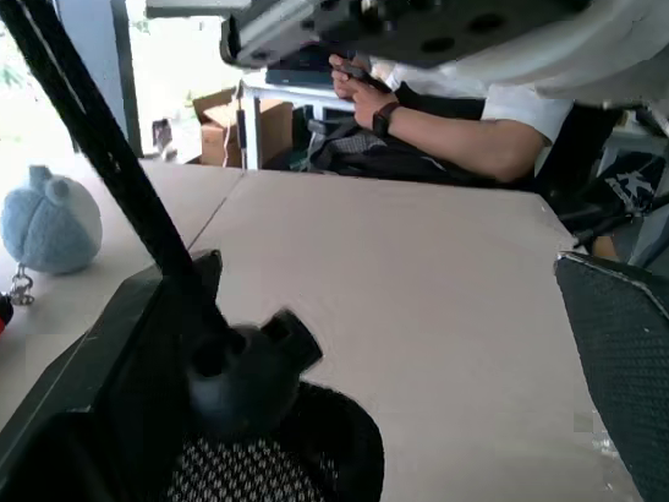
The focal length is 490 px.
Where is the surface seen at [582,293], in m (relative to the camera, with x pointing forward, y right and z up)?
(0.094, 0.049, -0.008)

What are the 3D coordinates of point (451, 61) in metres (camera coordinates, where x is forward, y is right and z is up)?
(0.102, 0.025, 0.041)

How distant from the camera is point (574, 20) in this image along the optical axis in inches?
3.56

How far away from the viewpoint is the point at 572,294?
0.325ft

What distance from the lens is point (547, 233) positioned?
0.503 metres

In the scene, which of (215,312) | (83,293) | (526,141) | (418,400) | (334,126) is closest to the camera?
(215,312)

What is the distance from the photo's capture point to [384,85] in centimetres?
87.6

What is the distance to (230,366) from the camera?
0.079 m

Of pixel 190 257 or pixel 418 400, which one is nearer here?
pixel 190 257

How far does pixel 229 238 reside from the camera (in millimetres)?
446

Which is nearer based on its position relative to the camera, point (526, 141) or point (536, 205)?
point (536, 205)

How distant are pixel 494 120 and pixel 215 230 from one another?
1.789 ft

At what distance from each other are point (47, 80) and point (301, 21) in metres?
0.046

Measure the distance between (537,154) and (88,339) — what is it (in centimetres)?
83.6

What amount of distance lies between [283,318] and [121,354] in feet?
0.097

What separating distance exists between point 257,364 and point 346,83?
87.1 centimetres

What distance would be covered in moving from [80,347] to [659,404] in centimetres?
8.2

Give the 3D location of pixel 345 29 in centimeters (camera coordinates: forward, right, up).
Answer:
(8.6, 0.2, 4.0)

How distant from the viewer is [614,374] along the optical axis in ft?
0.266

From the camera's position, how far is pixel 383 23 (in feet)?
0.276

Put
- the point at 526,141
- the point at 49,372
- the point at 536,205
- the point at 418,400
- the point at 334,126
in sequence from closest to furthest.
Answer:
the point at 49,372 < the point at 418,400 < the point at 536,205 < the point at 526,141 < the point at 334,126

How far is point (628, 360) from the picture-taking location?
3.04 inches

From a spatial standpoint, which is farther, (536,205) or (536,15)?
(536,205)
